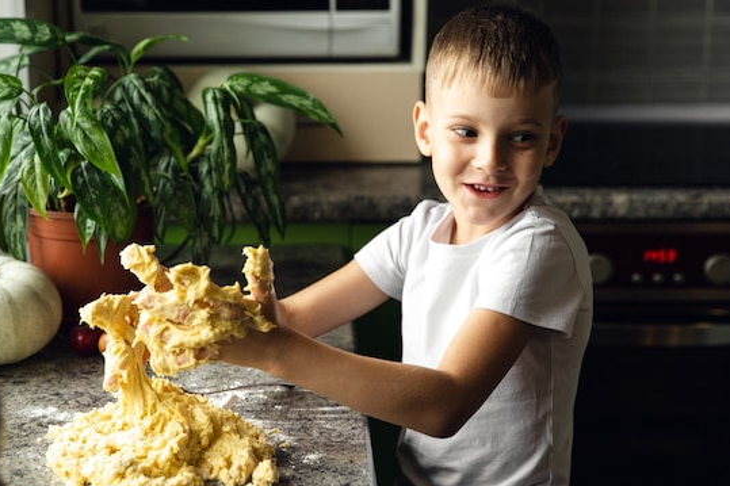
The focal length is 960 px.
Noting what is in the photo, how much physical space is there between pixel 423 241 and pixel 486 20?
31 cm

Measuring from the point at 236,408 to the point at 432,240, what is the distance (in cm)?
35

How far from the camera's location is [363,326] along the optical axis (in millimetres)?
1846

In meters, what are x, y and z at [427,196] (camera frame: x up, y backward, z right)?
(0.09, -1.82, 0.12)

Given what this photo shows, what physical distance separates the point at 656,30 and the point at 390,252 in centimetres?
141

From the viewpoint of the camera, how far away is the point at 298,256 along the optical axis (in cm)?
173

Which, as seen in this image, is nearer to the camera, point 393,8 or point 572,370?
point 572,370

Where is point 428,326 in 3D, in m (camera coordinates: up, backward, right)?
(-0.11, -1.23, 0.08)

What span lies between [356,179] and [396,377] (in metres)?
1.01

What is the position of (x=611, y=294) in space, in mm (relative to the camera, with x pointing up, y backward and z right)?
(-97, -1820, 466)

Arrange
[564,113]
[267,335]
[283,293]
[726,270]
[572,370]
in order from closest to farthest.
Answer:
[267,335], [572,370], [283,293], [726,270], [564,113]

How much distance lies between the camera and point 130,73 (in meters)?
1.36

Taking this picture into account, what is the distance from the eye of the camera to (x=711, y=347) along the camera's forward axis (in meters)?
1.83

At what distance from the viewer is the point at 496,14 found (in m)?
1.14

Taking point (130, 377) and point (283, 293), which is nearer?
point (130, 377)

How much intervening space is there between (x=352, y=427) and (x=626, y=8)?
1.69 metres

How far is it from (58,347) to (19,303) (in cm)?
12

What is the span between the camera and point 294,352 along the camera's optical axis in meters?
0.98

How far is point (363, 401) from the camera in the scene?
3.29ft

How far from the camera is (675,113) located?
247 centimetres

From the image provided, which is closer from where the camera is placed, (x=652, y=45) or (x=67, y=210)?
(x=67, y=210)

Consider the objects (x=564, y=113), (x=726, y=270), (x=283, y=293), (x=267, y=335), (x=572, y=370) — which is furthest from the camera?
(x=564, y=113)

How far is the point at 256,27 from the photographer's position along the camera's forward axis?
203cm
